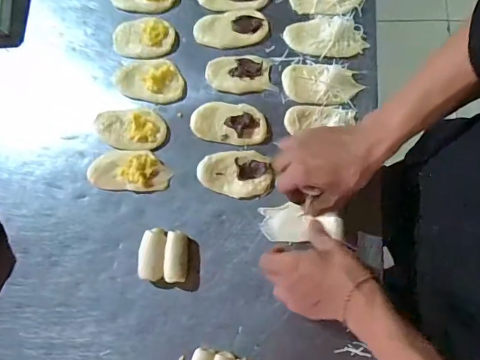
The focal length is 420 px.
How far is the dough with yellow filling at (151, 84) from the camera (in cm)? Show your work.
Edge pixels: (116, 85), (185, 80)
Physical size: about 9.1 cm
Apparent size = sqrt((185 - 116)^2 + (85 - 80)^2) = 69 px
Depth = focal length * physical size / apparent size = 420 * 9.1 / 69 = 55.4 cm
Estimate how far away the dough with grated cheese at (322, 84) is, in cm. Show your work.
Edge pixels: (282, 85), (364, 87)
Physical size: about 10.8 cm
Apparent size = sqrt((364 - 282)^2 + (87 - 85)^2) = 82 px
Depth = focal length * physical size / apparent size = 420 * 10.8 / 82 = 55.3 cm
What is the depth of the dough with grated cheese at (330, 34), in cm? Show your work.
Edge pixels: (283, 38), (365, 38)
Physical size: about 11.3 cm
Apparent size = 365 - 283 = 82 px
Depth = focal length * physical size / apparent size = 420 * 11.3 / 82 = 57.9 cm
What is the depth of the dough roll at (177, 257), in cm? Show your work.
Edge pixels: (177, 231), (174, 284)
Physical size: about 6.6 cm
Apparent size = sqrt((177 - 174)^2 + (284 - 231)^2) = 53 px
Depth = focal length * physical size / apparent size = 420 * 6.6 / 53 = 52.3 cm
